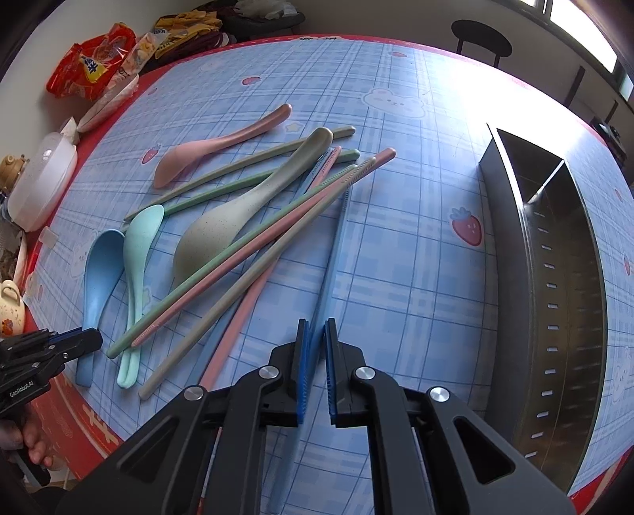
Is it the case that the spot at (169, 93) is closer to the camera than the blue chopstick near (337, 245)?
nope
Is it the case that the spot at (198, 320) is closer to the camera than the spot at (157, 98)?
yep
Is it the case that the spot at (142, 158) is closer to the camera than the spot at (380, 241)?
nope
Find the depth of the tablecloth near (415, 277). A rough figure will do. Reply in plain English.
Maybe 0.14 meters.
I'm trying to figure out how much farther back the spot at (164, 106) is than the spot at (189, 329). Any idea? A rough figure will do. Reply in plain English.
The spot at (164, 106) is farther by 0.13 meters.
